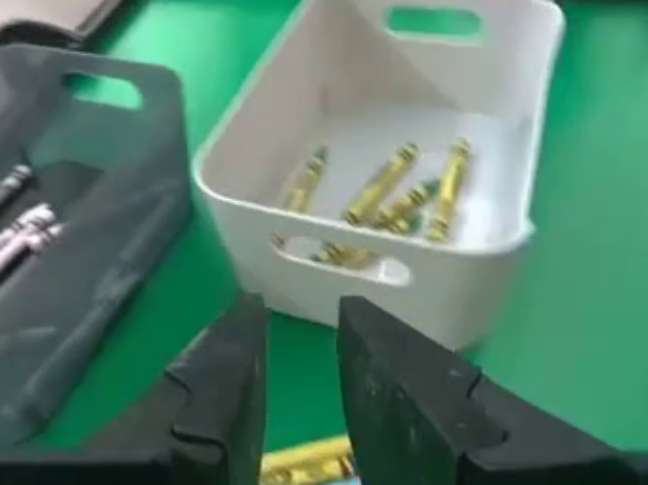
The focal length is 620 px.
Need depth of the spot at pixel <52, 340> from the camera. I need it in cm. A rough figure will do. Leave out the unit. 26
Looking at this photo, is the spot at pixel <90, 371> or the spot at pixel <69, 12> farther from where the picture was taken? spot at pixel <69, 12>
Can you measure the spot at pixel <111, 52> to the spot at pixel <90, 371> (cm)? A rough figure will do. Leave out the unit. 30
